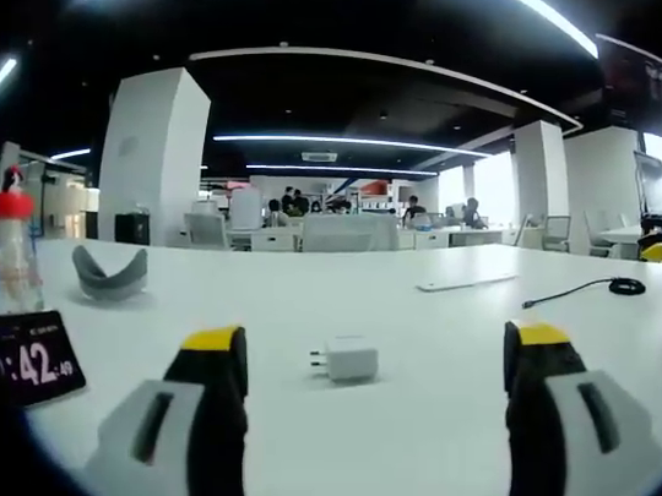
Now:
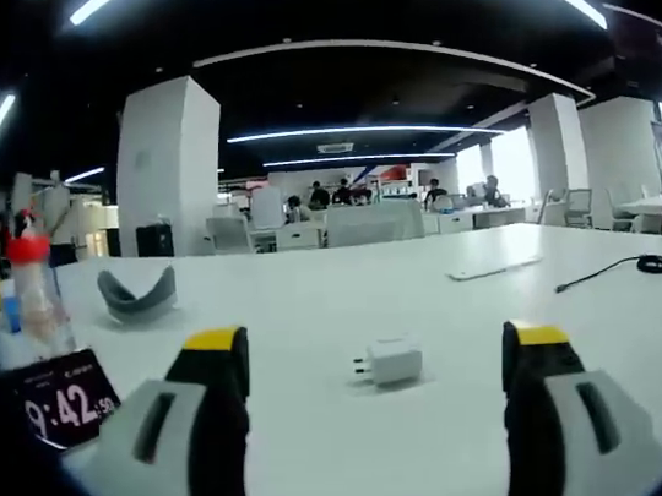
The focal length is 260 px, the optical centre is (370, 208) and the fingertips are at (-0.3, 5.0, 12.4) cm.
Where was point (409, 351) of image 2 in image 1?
[366, 348]
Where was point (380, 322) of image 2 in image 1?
[343, 323]
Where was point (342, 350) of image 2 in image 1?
[301, 344]
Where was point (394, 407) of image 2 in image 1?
[347, 402]
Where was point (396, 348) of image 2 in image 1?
[353, 345]
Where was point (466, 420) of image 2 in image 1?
[420, 419]
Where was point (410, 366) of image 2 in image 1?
[365, 364]
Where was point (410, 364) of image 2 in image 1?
[365, 361]
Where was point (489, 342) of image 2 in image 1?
[451, 349]
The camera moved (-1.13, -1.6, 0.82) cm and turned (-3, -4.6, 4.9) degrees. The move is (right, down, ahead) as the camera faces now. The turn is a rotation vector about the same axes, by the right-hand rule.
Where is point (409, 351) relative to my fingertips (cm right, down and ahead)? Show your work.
Match in image 1: (366, 348)
Lens distortion: too large to triangulate
Estimated depth ~ 21.0 cm
Right of the camera ~ 3.6 cm
Down from the camera ~ 13.1 cm
From the fingertips = (right, down, depth) - fingertips = (3.6, 13.1, 21.0) - (-0.3, 5.0, 12.4) = (3.9, 8.1, 8.6) cm
Between the fingers? no
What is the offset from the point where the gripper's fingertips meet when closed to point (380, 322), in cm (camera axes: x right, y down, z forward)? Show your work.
Match in image 1: (343, 323)
Lens distortion: small
Without the rotation = (343, 323) rotated by (3, 4.6, -4.9) degrees = (373, 308)
Shift in y = 308 - 322 = -14 px
Pixels from centre = 308 - 208 = 100 px
Depth = (focal length * move down - pixels from centre * move ahead) / shift = (260 * (-1.6) - 100 * 0.82) / (-14) = (-416 - 82) / (-14) = -498 / (-14) = 35.6 cm
Right of the camera ~ 1.5 cm
Down from the camera ~ 16.8 cm
From the fingertips = (right, down, depth) - fingertips = (1.5, 16.8, 35.6) - (-0.3, 5.0, 12.4) = (1.8, 11.8, 23.2) cm
Between the fingers? no
